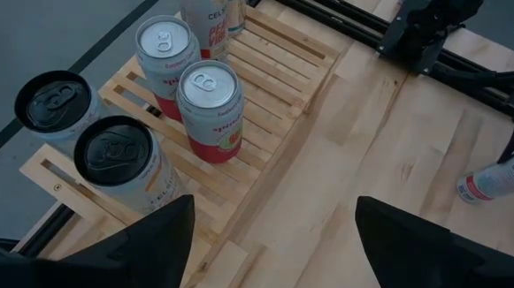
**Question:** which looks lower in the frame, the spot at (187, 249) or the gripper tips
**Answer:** In the frame, the spot at (187, 249) appears lower than the gripper tips.

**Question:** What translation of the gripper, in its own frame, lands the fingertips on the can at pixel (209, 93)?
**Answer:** It's 5 cm to the left, 2 cm up and 17 cm forward.

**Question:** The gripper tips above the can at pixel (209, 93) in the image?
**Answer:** No.

